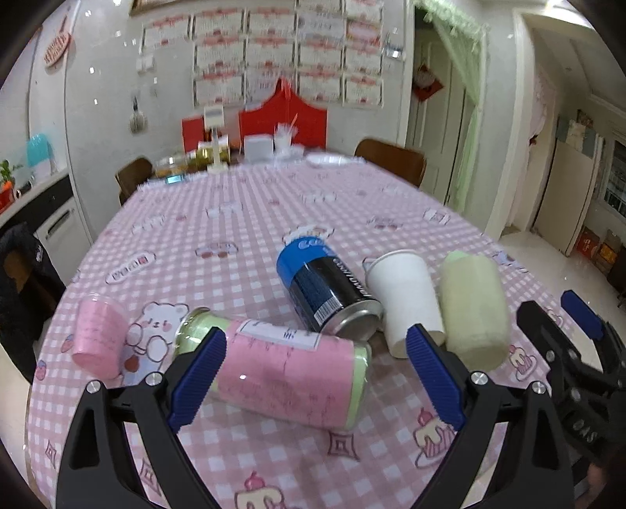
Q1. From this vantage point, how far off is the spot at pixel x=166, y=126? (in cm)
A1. 91.2

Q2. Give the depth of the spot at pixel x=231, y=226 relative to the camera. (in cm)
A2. 40.4

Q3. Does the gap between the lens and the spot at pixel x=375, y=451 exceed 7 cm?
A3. yes

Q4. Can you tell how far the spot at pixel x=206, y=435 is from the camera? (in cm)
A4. 13.8

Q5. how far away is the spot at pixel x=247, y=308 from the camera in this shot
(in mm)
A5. 254

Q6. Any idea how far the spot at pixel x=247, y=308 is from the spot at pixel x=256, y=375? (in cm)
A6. 12.9

